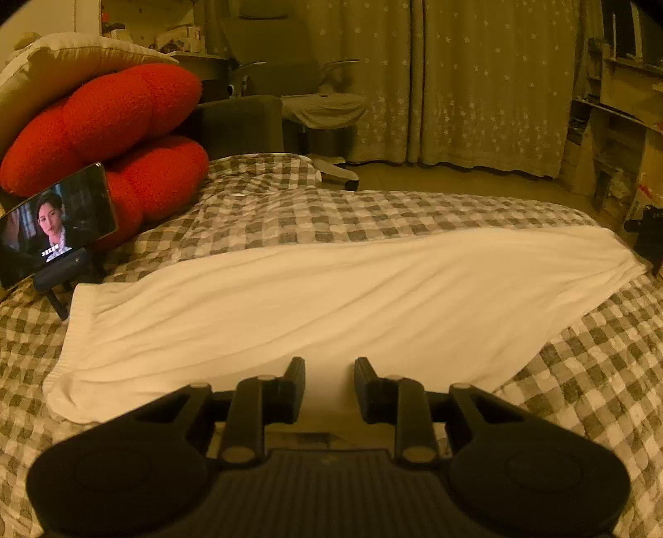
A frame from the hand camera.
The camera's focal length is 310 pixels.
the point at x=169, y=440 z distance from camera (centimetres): 6
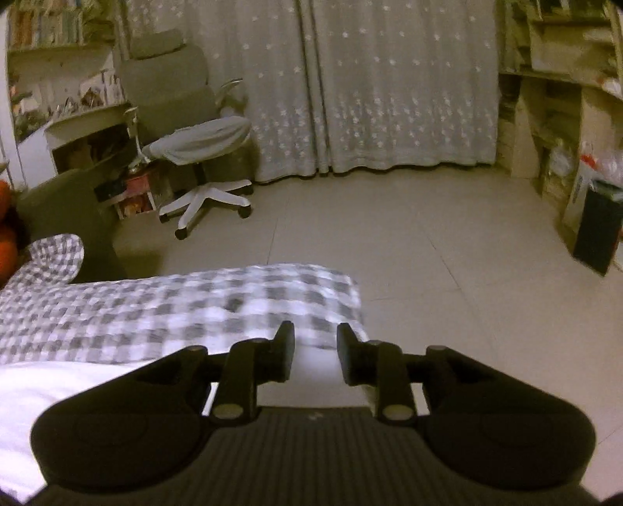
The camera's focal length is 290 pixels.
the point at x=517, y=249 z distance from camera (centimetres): 85
